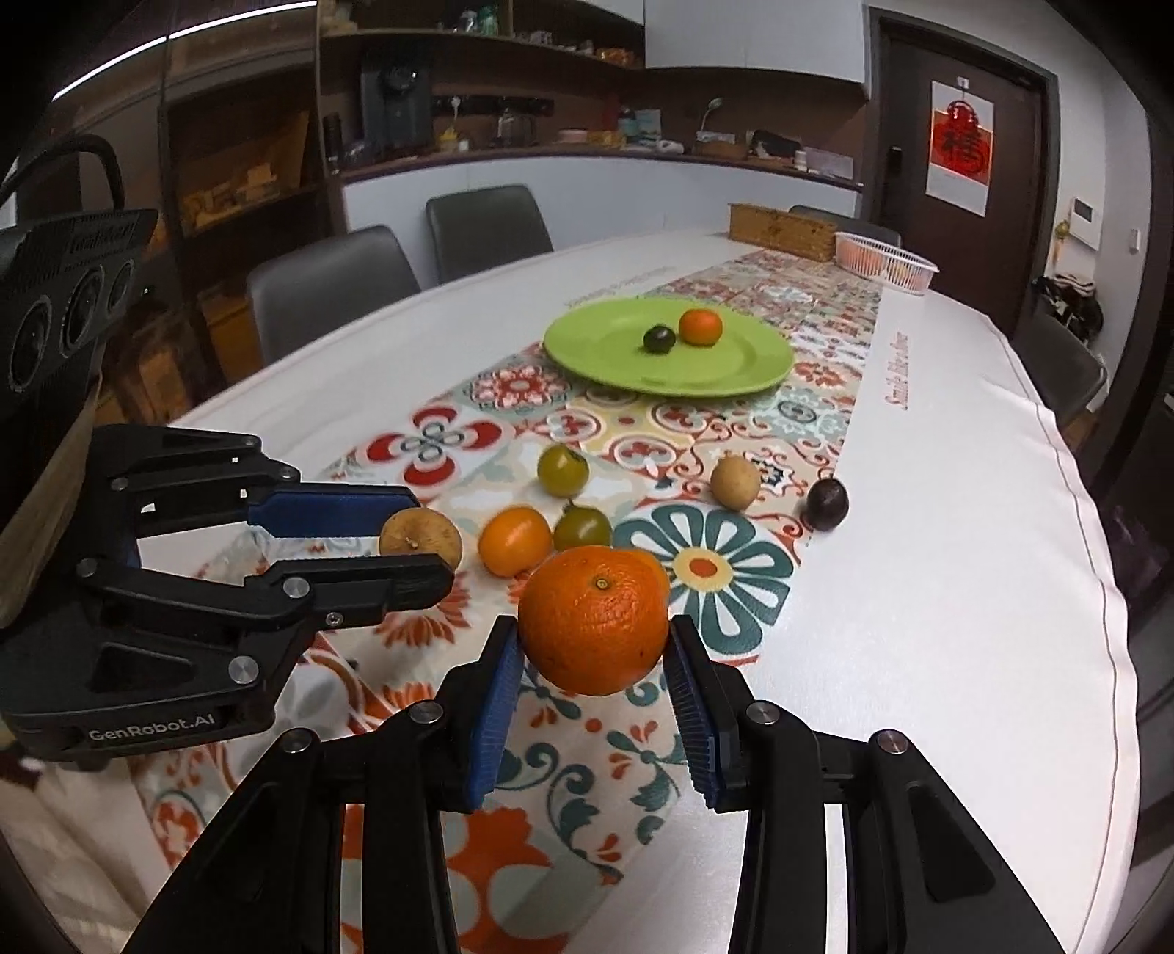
Q: will need to grip the big orange near (x=593, y=610), how wide is it
(A) 3.3 inches
(B) 1.5 inches
A: (B)
Q: Nearer to camera: the big orange near (x=593, y=610), or the white basket near (x=886, y=263)?
(A) the white basket
(B) the big orange
A: (B)
Q: In this picture, how far from the camera is the small dark fruit near (x=825, y=511)?
(A) 31.9 inches
(B) 16.7 inches
(C) 8.7 inches
(D) 61.0 inches
A: (C)
Q: What's nearer the camera in this picture, the wicker box near (x=764, y=227) or the green plate near (x=596, y=343)?
(A) the wicker box
(B) the green plate
A: (B)
